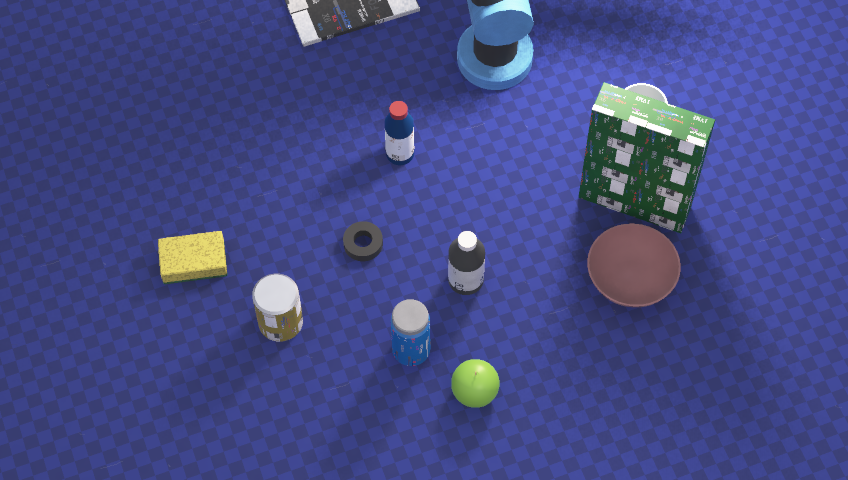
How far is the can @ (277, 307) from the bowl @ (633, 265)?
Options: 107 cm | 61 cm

61 cm

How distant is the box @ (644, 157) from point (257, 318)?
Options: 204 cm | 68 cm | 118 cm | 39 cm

68 cm

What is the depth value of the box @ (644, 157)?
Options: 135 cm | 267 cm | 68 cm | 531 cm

267 cm

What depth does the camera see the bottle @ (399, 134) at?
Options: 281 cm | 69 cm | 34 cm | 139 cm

281 cm

